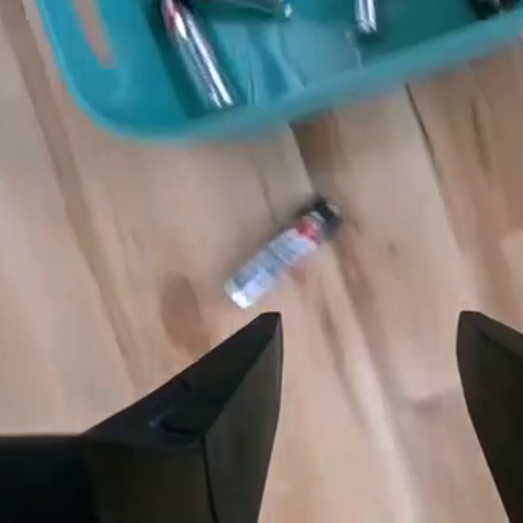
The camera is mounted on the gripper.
Prompt: How far across, left or right, is the loose silvery battery from the jaws in cm? A rough figure will do.
Response: left 3 cm

Prompt: How far is the loose silvery battery beyond where the jaws currently end, along the gripper axis in cm? A rough figure will do.
Response: 8 cm

